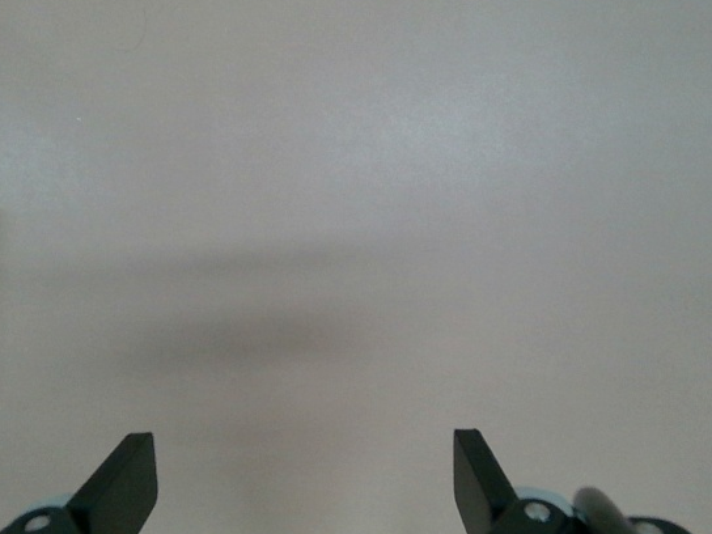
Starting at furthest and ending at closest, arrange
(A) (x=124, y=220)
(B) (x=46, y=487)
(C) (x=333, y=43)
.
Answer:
(B) (x=46, y=487), (A) (x=124, y=220), (C) (x=333, y=43)

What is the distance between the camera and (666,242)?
1.920 feet

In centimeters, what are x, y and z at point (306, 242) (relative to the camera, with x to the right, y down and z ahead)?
(-5.8, -2.8, 59.0)

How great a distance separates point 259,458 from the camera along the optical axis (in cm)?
63.5

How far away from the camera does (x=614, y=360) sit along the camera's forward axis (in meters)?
0.61

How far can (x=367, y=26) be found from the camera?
549 millimetres

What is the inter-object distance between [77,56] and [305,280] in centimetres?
36.5

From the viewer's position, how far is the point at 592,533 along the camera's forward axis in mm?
109

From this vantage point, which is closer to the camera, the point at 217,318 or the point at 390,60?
the point at 390,60

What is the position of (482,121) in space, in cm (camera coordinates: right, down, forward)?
(14.0, -16.3, 56.5)

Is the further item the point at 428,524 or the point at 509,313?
the point at 428,524

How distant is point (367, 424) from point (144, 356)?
0.939 feet

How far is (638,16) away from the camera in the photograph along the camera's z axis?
545mm

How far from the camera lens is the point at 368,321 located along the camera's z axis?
60.5 centimetres

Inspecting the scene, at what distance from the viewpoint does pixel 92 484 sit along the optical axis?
11.8 centimetres

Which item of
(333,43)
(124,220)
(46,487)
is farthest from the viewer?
(46,487)

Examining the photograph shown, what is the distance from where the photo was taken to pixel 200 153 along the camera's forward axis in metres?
0.57

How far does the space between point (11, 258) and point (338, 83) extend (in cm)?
44.6

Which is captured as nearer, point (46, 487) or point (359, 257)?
point (359, 257)

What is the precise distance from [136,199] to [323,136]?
9.13 inches

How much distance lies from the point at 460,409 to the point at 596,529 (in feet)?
1.74

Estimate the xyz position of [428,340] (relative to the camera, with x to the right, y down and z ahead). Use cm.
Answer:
(8.6, 8.8, 60.8)

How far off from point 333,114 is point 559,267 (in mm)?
313
